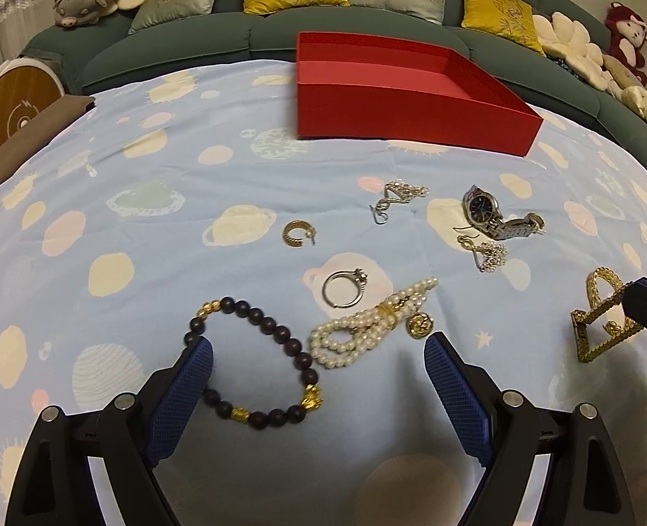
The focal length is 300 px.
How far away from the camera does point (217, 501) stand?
0.291ft

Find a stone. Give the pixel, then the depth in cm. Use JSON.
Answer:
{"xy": [343, 289], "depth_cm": 15.3}

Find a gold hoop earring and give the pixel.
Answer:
[296, 234]

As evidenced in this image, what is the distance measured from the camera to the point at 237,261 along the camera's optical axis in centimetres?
16.0

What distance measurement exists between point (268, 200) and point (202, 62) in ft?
2.862

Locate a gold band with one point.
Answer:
(388,312)

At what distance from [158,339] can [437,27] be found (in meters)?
1.195

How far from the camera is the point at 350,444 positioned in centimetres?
10.8

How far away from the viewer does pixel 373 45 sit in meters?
0.349

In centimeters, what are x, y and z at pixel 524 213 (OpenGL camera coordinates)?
(15.9, 3.8, -19.5)

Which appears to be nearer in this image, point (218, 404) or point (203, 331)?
point (218, 404)

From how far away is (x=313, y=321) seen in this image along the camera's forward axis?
0.142 m

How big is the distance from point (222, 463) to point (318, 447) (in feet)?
0.137

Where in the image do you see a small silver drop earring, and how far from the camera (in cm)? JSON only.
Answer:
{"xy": [485, 252], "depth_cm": 17.1}

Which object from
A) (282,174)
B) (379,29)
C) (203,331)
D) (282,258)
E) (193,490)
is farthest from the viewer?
(379,29)

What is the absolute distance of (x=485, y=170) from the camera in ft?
0.738

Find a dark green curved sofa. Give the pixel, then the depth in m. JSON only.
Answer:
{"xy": [184, 57], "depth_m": 0.705}

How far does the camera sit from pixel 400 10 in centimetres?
86.3

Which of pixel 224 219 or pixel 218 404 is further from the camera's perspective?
pixel 224 219

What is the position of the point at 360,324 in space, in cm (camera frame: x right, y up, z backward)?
(1.7, -2.8, -13.4)

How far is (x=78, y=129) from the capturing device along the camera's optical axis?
0.272m

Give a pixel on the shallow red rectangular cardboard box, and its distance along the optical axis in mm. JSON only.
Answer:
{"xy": [415, 117], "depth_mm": 219}

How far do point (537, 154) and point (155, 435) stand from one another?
386mm
